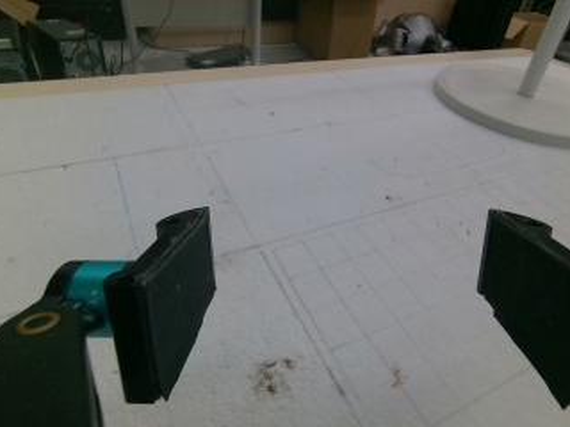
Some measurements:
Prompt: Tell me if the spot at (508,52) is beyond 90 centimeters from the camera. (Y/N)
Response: N

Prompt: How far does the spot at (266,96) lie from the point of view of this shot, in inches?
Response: The depth is 15.7 inches.

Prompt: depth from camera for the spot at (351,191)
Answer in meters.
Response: Roughly 0.277 meters from the viewpoint.

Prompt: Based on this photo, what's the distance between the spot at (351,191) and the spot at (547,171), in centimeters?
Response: roughly 18.4 centimeters

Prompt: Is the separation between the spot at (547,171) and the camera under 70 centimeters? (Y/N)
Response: Y

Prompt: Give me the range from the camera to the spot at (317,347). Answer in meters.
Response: The camera is 0.180 meters from the spot at (317,347).

